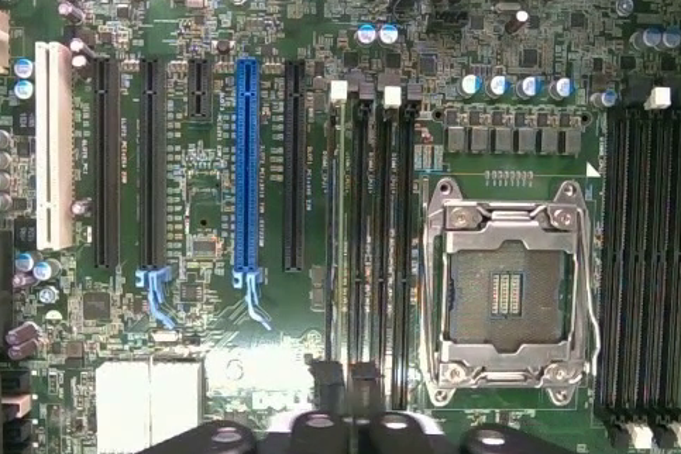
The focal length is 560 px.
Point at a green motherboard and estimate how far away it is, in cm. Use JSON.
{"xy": [247, 341], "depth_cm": 24.8}
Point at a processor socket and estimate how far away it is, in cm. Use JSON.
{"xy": [508, 305], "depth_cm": 24.8}
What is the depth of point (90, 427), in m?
0.25
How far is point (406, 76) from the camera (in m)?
0.24
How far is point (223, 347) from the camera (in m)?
0.25
